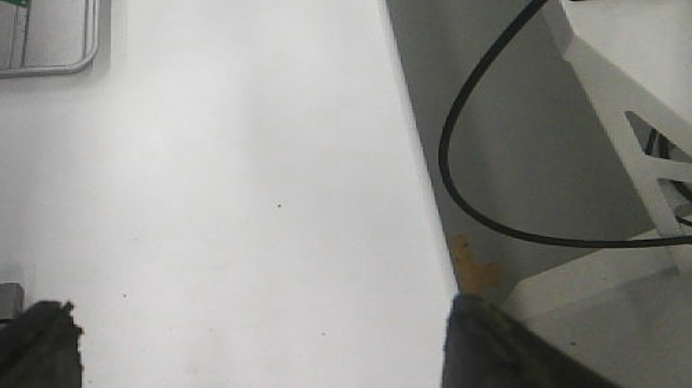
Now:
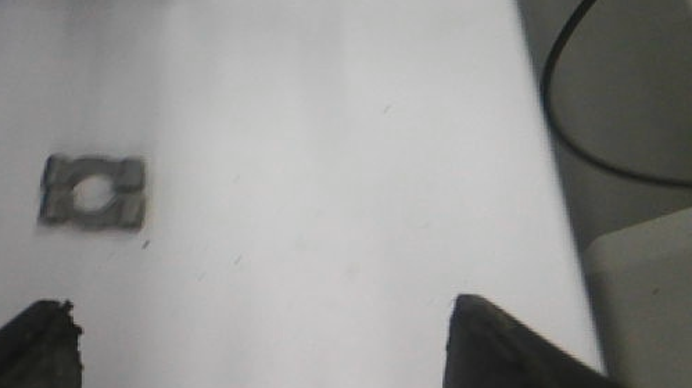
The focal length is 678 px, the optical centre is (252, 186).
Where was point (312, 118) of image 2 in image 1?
[207, 224]
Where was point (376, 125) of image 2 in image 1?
[273, 229]
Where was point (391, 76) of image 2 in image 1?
[287, 175]
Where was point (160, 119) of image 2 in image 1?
[42, 235]
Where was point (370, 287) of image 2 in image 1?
out of view
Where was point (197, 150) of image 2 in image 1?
[83, 267]
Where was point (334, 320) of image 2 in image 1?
out of view
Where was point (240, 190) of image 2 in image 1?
[130, 311]
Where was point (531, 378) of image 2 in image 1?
on the gripper
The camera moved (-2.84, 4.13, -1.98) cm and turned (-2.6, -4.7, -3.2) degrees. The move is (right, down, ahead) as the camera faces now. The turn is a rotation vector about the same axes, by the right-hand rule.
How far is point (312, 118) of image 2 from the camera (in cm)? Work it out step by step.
In image 1: (207, 224)
Lens distortion: small
Corrected for the turn = (207, 224) rotated by (2.6, 4.7, 3.2) degrees = (262, 192)
Parallax in y = 192 - 118 = 74 px
Pixels from centre = 192 - 186 = 6 px
Depth = (focal length * move down - pixels from centre * move ahead) / parallax = (678 * 4.13 - 6 * (-1.98)) / 74 = (2800.14 - (-11.88)) / 74 = 2812.02 / 74 = 38.0 cm
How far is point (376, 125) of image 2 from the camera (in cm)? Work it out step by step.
In image 1: (273, 229)
Lens distortion: small
Corrected for the turn = (273, 229) rotated by (2.6, 4.7, 3.2) degrees = (327, 201)
Parallax in y = 201 - 125 = 76 px
Pixels from centre = 201 - 186 = 15 px
Depth = (focal length * move down - pixels from centre * move ahead) / parallax = (678 * 4.13 - 15 * (-1.98)) / 76 = (2800.14 - (-29.7)) / 76 = 2829.84 / 76 = 37.2 cm
